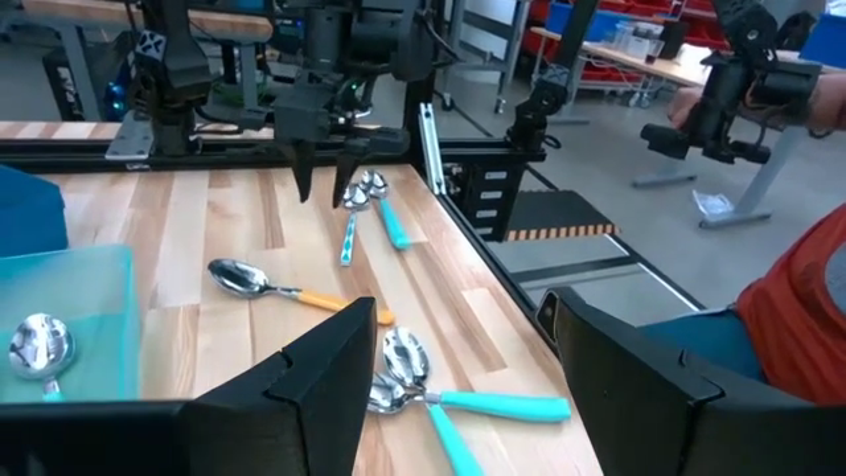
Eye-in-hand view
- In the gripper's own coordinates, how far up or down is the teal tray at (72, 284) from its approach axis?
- Down by 10.3 cm
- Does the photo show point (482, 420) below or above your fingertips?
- Below
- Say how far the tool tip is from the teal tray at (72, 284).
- 40.5 cm
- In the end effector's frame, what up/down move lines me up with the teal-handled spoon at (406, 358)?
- Down by 16.4 cm
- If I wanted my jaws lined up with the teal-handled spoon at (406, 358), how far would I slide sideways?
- Left by 2.9 cm
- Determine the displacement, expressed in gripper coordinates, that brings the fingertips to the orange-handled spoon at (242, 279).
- Left by 19.5 cm; down by 12.5 cm; forward by 29.0 cm
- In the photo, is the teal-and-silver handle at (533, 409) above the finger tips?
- No
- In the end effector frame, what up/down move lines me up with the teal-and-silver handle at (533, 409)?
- Down by 19.3 cm
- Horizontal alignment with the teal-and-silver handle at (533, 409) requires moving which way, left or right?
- Right
